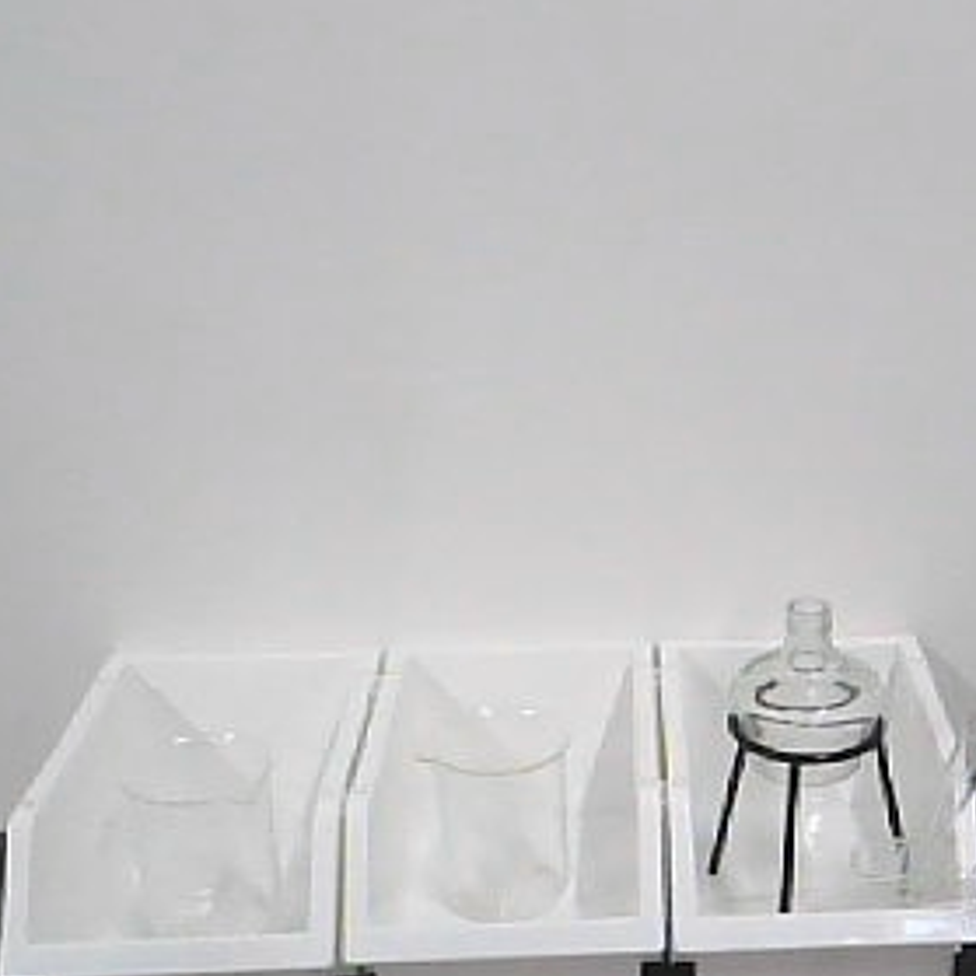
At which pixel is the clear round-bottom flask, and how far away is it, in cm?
(802, 715), 89.8 cm
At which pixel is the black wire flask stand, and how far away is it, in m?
(788, 806), 1.038 m
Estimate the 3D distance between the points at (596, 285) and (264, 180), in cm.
18.1
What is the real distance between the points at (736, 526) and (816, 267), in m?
0.15
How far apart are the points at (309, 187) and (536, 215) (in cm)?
11.9
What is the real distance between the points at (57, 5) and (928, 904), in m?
0.62
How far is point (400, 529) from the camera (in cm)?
98.0
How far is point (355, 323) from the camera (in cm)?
92.8
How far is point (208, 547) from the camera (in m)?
0.97
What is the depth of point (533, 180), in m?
0.91
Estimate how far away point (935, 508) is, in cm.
99.6
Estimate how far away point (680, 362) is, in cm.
95.2
